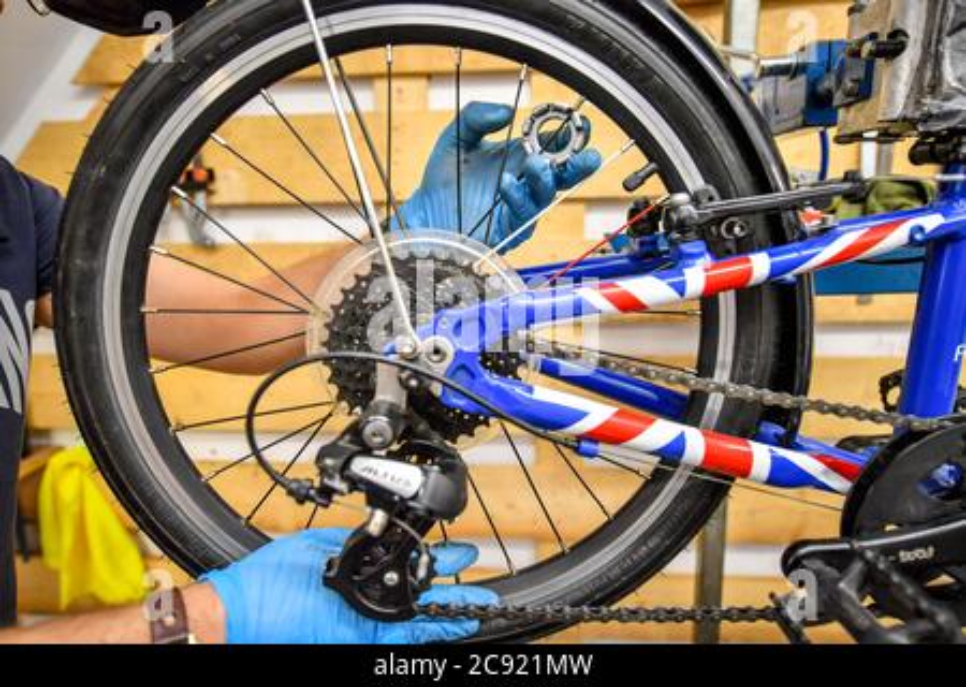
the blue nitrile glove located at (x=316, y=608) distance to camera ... 52.6 cm.
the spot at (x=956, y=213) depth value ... 51.5 cm.
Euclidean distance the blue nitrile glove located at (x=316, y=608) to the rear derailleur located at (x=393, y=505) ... 10.0 cm.
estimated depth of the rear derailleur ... 48.7 cm.
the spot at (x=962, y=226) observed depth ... 51.4 cm.
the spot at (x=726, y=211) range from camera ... 50.0 cm.
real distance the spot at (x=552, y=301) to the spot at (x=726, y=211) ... 12.0 cm.
